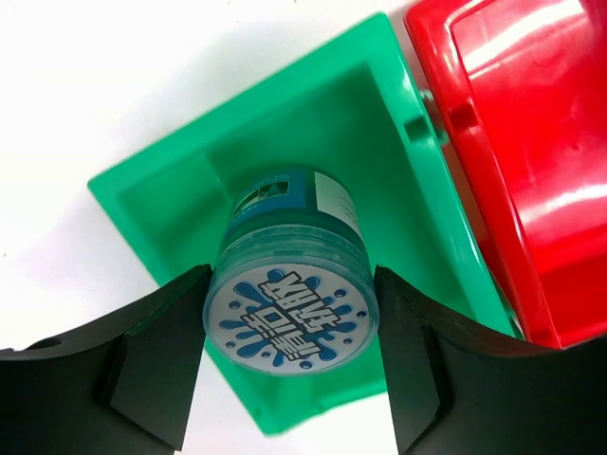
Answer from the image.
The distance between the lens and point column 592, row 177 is 18.2 centimetres.
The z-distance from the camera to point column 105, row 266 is 24.7 centimetres.
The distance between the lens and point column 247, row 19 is 17.7 centimetres.
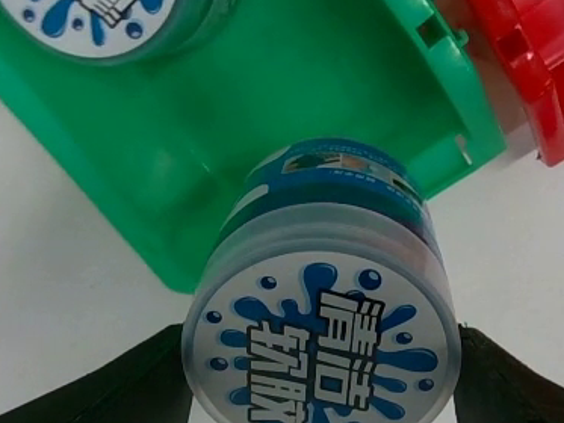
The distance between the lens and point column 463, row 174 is 22.2 centimetres.
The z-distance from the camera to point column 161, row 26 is 18.5 centimetres.
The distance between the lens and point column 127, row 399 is 10.3 centimetres.
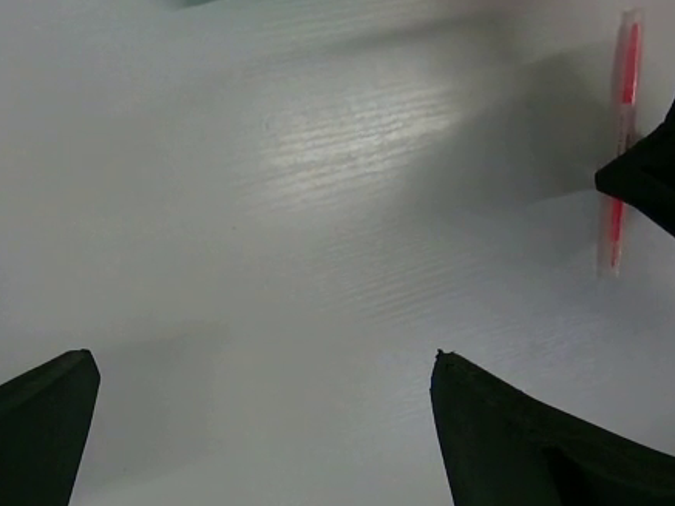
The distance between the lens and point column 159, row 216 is 30.6 centimetres.
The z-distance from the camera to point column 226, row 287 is 31.7 centimetres.
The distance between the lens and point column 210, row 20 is 30.7 centimetres.
